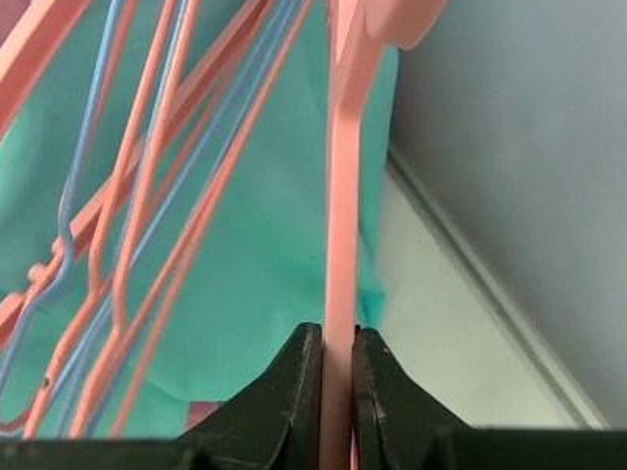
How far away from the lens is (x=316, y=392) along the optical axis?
11.6cm

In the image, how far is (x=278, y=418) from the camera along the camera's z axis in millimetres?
89

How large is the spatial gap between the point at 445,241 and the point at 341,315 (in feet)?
1.564

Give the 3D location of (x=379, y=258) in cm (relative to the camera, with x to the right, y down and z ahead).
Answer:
(6.2, 2.2, 57.7)

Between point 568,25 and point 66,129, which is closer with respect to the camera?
point 66,129

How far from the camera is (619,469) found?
32mm

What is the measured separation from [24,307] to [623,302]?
40.1 centimetres

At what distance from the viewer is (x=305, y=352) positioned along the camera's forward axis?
0.121m

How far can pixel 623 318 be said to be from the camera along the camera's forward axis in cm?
45.6

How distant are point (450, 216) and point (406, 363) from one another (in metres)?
0.172

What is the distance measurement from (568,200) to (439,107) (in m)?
0.166

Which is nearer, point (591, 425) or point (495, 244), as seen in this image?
point (591, 425)

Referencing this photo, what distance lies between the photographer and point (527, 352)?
20.66 inches

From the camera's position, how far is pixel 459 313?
540mm

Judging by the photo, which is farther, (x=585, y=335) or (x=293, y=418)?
(x=585, y=335)

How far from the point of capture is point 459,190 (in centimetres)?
59.7

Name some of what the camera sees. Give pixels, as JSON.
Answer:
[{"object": "salmon-pink hanger", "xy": [344, 161]}]

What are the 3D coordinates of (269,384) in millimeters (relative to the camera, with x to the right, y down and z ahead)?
(-7, 25, 104)
